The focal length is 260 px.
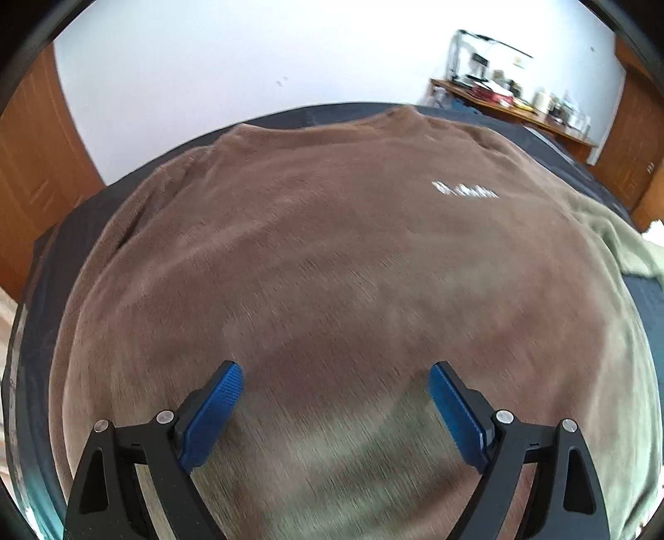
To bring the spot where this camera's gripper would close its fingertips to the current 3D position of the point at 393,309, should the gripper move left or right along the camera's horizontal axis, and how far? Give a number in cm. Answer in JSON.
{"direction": "right", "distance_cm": 3.6}

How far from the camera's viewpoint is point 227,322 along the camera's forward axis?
0.480ft

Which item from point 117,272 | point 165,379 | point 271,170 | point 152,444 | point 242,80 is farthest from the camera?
point 242,80

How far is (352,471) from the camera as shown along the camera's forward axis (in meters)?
0.102

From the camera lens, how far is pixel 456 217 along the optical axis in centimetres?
19.4

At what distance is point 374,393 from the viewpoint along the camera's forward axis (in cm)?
12.4

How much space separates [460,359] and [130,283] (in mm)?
235

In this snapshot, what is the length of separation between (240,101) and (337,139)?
1183mm

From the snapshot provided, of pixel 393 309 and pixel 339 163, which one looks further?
pixel 339 163

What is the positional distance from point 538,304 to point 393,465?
148 mm

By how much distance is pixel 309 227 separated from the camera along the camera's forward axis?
0.189 meters

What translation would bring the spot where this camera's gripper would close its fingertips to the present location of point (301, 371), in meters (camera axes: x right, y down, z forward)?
(-0.016, 0.008, 0.001)

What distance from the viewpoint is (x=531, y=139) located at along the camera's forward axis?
366 mm

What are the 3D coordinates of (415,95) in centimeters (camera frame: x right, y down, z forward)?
(49.9, -118.0, 119.2)

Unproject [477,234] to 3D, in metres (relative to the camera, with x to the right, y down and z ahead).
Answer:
(0.117, -0.045, 0.184)

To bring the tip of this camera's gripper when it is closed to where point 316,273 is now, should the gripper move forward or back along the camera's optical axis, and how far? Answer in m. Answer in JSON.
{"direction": "forward", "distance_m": 0.036}

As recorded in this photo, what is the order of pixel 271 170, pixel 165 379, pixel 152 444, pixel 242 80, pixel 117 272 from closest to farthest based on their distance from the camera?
pixel 152 444 < pixel 165 379 < pixel 117 272 < pixel 271 170 < pixel 242 80

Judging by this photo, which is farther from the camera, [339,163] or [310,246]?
[339,163]

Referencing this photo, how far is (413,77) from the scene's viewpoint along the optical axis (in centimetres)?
108.8

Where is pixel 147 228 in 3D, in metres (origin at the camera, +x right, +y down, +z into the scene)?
(-0.167, -0.055, 0.186)

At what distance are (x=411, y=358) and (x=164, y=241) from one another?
20.6 cm

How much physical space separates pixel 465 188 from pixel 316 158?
0.505ft

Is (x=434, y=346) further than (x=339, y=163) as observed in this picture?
No

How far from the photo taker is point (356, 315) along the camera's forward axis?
0.489 feet

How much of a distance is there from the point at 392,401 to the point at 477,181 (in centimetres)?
23.3

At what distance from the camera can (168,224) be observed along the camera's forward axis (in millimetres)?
194

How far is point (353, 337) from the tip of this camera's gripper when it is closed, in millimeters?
18
